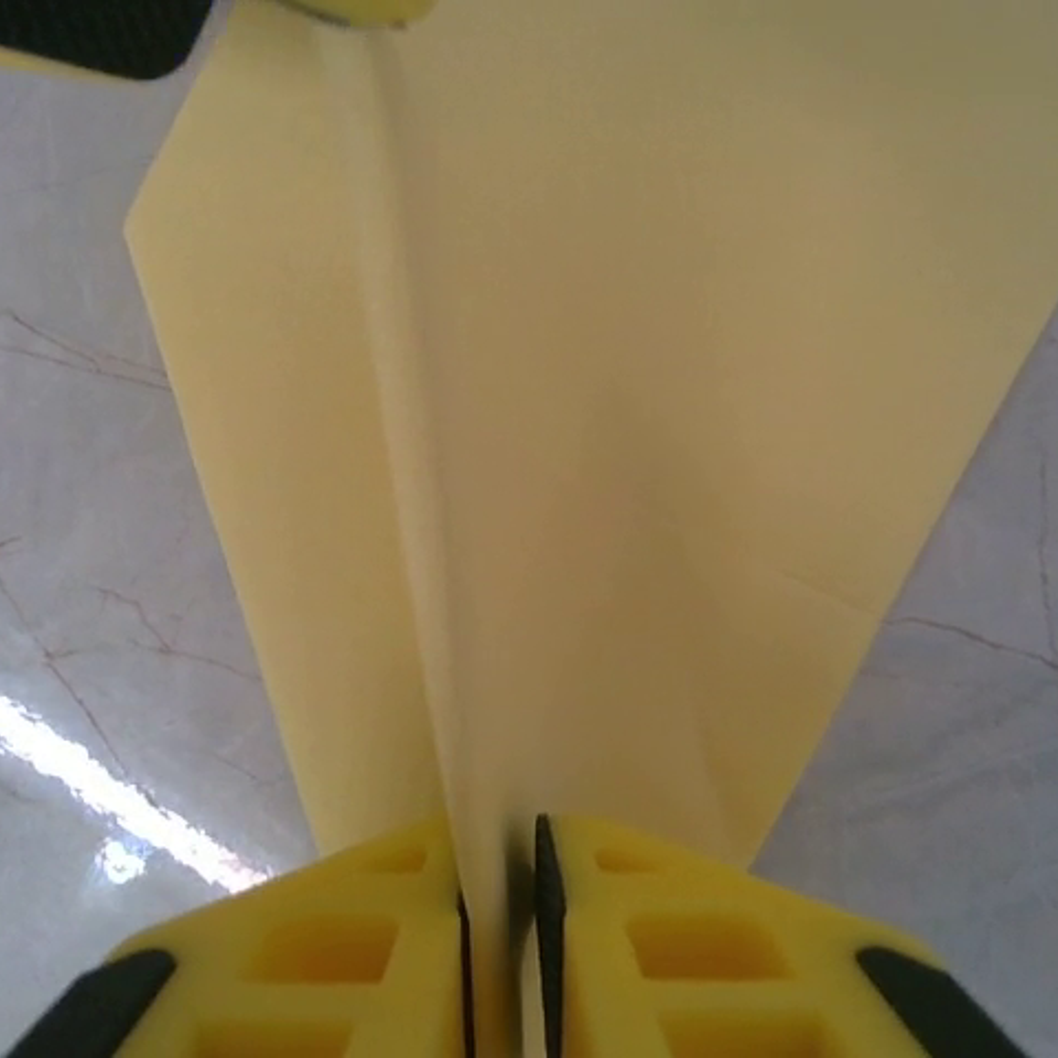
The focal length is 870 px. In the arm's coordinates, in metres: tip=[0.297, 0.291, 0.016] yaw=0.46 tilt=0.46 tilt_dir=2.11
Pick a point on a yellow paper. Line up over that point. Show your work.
Yellow paper: pixel (600, 329)
Going straight down, the gripper lands at: (512, 858)
Gap right in the picture ≈ 0.009 m
Gap up in the picture ≈ 0.057 m
Picture right, in the arm's axes = (cos(yaw), sin(yaw)) = (cos(0.46), sin(0.46)) = (0.896, 0.444)
Picture up, in the arm's axes = (-sin(yaw), cos(yaw)) = (-0.444, 0.896)
Move = gap right · picture right + gap up · picture up = 0.009 · (0.896, 0.444) + 0.057 · (-0.444, 0.896) = (-0.017, 0.055) m
New position = tip + move = (0.297, 0.291) + (-0.017, 0.055) = (0.280, 0.346) m
Length of the move = √((-0.017)² + 0.055²) = 0.058 m
Lined up before the move (within 0.02 m)? 0.058 ≥ 0.02, so no
